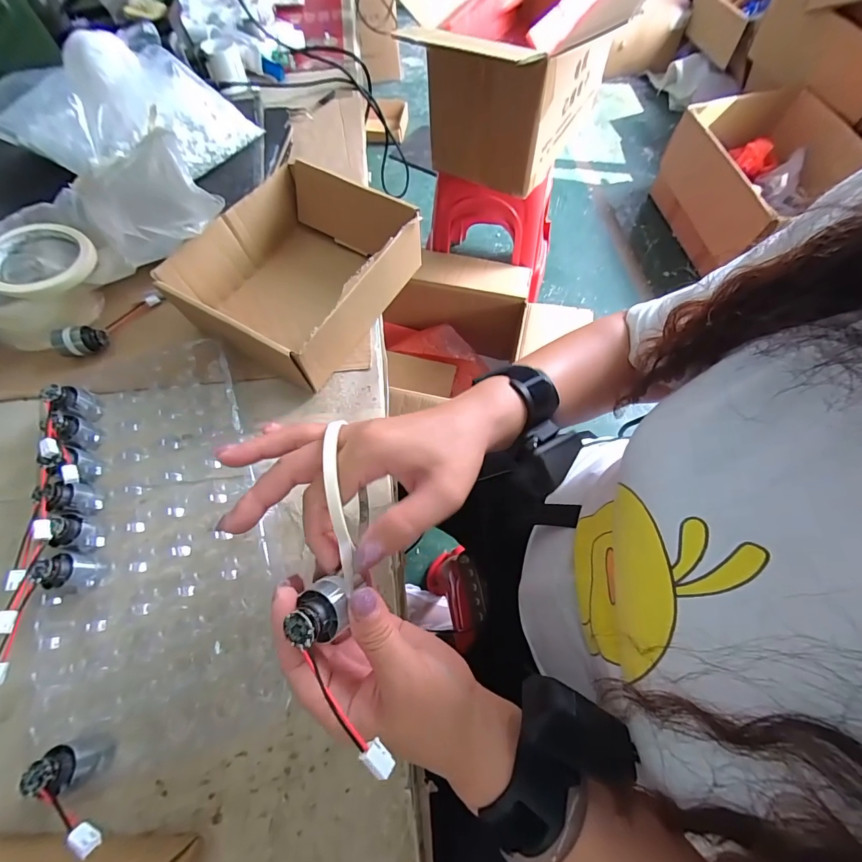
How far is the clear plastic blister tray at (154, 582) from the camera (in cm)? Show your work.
Edge pixels: (152, 390), (157, 759)
Physical size ≈ 31.3 cm
Size in the image = sqrt((157 - 152)^2 + (759 - 390)^2) = 369 px
Focal length ≈ 390 px
Distance from the camera = focal length * physical size / size in the image = 390 * 31.3 / 369 = 33.1 cm
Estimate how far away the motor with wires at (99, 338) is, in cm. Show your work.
Edge pixels: (51, 344), (164, 299)
Physical size ≈ 13.0 cm
Size in the image = sqrt((164 - 51)^2 + (344 - 299)^2) = 122 px
Distance from the camera = focal length * physical size / size in the image = 390 * 13.0 / 122 = 41.6 cm
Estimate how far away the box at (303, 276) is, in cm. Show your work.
Edge pixels: (193, 239), (369, 349)
Physical size ≈ 22.2 cm
Size in the image = sqrt((369 - 193)^2 + (349 - 239)^2) = 208 px
Distance from the camera = focal length * physical size / size in the image = 390 * 22.2 / 208 = 41.6 cm
